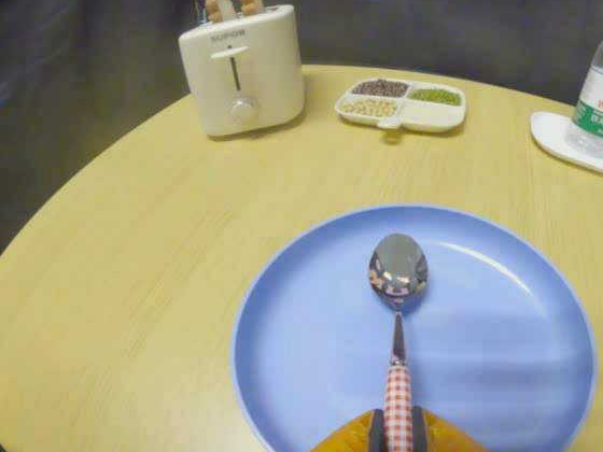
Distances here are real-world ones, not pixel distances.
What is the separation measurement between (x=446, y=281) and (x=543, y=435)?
0.422 feet

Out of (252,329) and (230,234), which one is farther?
(230,234)

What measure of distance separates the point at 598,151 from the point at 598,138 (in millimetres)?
21

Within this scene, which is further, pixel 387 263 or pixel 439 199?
pixel 439 199

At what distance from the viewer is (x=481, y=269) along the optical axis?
213mm

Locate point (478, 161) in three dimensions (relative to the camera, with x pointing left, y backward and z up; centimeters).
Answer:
(-17.4, -32.3, 8.1)

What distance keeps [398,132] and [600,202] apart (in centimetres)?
23.6

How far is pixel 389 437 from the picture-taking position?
4.13 inches

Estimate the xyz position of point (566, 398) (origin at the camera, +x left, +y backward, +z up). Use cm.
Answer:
(-13.4, -12.4, -10.3)

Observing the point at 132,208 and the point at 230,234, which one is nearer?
the point at 230,234

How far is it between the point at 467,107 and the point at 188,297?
0.425 metres

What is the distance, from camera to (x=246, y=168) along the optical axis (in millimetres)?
368

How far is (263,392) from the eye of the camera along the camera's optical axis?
172mm

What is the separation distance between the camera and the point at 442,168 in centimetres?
32.1

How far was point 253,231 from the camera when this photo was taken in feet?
0.969

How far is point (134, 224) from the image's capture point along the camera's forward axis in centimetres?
33.9

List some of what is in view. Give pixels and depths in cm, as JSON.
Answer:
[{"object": "cream toaster", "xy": [242, 69], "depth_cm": 34.7}, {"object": "spoon", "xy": [396, 306], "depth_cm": 19.8}, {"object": "blue plate", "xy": [504, 350], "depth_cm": 16.8}, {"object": "white coaster", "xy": [583, 149], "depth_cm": 31.7}]

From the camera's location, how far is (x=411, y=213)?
241mm
